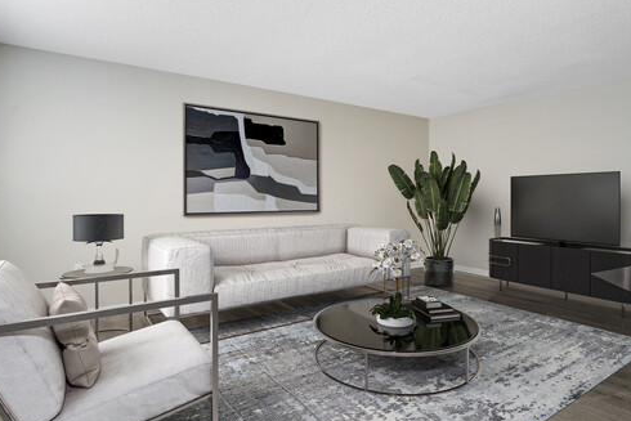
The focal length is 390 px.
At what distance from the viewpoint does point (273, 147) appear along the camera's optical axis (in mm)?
4690

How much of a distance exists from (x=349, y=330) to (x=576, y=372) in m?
1.46

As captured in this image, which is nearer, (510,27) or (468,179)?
(510,27)

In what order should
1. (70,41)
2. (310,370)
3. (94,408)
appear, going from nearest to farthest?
1. (94,408)
2. (310,370)
3. (70,41)

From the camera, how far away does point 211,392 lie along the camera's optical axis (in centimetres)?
172

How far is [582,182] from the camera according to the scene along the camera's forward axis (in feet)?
13.3

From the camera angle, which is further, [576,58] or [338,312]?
[576,58]

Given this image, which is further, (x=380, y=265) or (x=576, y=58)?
(x=576, y=58)

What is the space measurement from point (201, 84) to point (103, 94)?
943 mm

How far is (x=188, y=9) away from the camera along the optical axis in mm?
2715

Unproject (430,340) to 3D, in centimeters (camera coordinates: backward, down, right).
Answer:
(-225, 76, 68)

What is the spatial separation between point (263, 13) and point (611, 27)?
258cm

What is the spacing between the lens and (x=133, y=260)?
3.94m

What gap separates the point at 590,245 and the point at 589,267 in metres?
0.38

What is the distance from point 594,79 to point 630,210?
4.83 feet

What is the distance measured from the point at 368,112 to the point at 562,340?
373cm

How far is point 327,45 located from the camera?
3.29 meters

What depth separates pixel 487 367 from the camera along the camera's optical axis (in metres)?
2.48

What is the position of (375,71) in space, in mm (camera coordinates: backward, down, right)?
(-3914, -1429, 624)

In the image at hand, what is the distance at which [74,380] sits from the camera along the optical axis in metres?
1.54

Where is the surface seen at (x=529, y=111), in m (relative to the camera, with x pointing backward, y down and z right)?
(-4.83, -1.29, 2.79)

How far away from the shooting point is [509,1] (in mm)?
2429

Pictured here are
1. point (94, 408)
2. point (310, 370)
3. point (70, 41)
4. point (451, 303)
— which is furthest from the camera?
point (451, 303)
